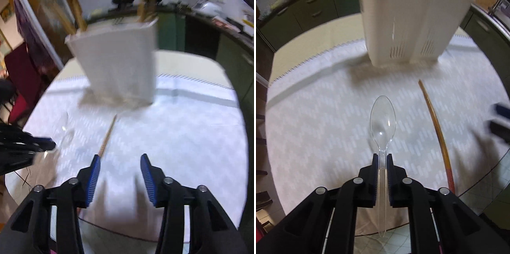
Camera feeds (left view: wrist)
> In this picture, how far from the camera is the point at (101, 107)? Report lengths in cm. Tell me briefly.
That's 26.1 centimetres.
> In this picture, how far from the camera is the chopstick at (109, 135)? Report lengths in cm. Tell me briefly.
That's 22.4 centimetres.
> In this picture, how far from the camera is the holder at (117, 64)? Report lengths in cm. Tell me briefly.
That's 17.6 centimetres.
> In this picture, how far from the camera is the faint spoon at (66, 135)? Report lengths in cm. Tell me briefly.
That's 24.1 centimetres.
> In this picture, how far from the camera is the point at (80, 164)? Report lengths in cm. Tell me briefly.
That's 20.3 centimetres.
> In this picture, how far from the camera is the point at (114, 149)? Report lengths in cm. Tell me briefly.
That's 20.7 centimetres.
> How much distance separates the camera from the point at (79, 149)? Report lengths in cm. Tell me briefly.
21.8 centimetres from the camera.
